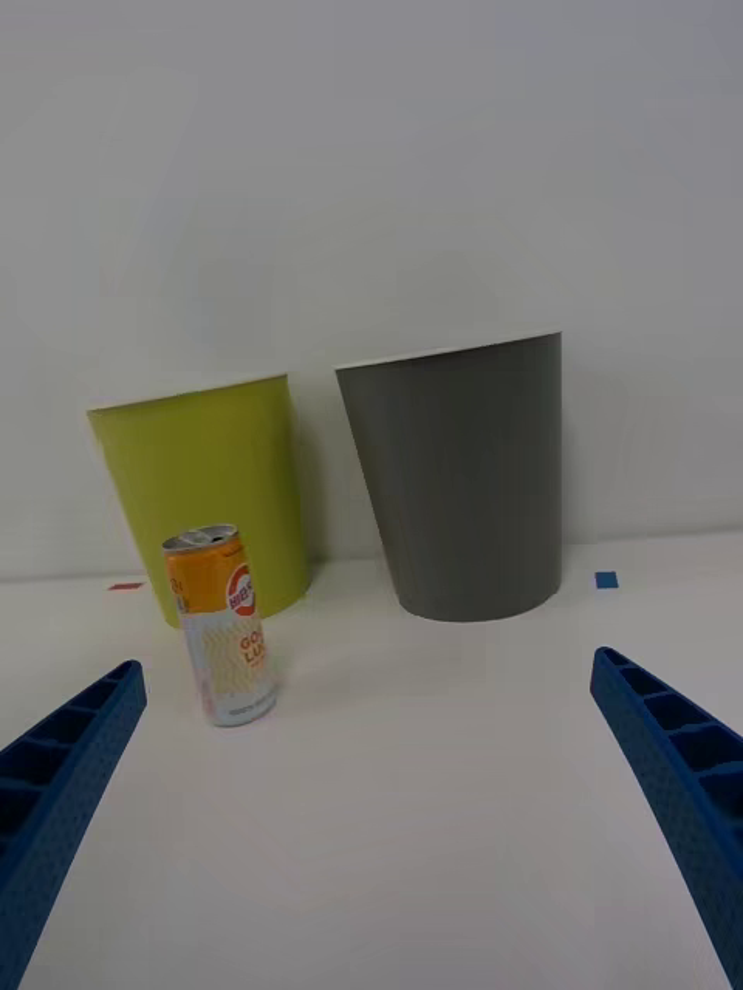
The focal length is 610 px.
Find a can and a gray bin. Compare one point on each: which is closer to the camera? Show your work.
Can: at (209, 579), depth ≈ 39.6 cm
Gray bin: at (463, 480), depth ≈ 47.8 cm
Depths: 39.6 < 47.8
Answer: can
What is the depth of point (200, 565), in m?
0.393
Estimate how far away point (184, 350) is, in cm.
69.6
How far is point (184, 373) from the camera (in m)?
0.705
